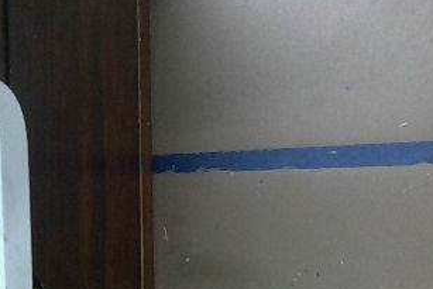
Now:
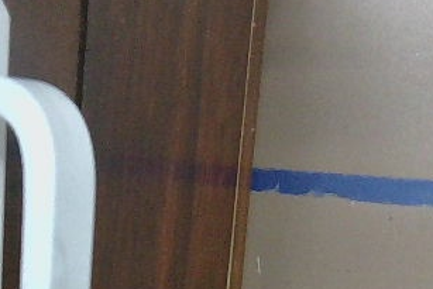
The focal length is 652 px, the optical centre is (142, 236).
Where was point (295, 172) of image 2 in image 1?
[185, 154]
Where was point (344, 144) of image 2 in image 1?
[220, 127]
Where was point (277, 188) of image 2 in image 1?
[172, 168]
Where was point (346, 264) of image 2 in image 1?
[232, 222]
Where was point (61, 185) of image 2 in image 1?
[4, 138]
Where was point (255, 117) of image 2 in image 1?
[150, 114]
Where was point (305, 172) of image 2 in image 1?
[193, 153]
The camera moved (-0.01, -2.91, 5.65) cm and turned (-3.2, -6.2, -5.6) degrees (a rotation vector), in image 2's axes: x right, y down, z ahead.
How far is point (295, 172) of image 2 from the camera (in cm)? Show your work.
Match in image 1: (185, 154)
Lens distortion: small
Without the rotation = (185, 154) rotated by (3.2, 6.2, 5.6) degrees = (267, 124)
Disparity in y = 124 - 172 = -48 px
Pixels from centre = 124 - 236 = -112 px
Depth = (focal length * move down - pixels from centre * move ahead) / disparity = (652 * (-2.91) - (-112) * 5.65) / (-48) = (-1897.32 - (-632.8)) / (-48) = -1264.52 / (-48) = 26.3 cm
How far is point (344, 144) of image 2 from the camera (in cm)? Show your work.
Match in image 1: (220, 127)
Lens distortion: small
Without the rotation = (220, 127) rotated by (3.2, 6.2, 5.6) degrees = (306, 99)
Disparity in y = 99 - 144 = -45 px
Pixels from centre = 99 - 236 = -137 px
Depth = (focal length * move down - pixels from centre * move ahead) / disparity = (652 * (-2.91) - (-137) * 5.65) / (-45) = (-1897.32 - (-774.05)) / (-45) = -1123.27 / (-45) = 25.0 cm
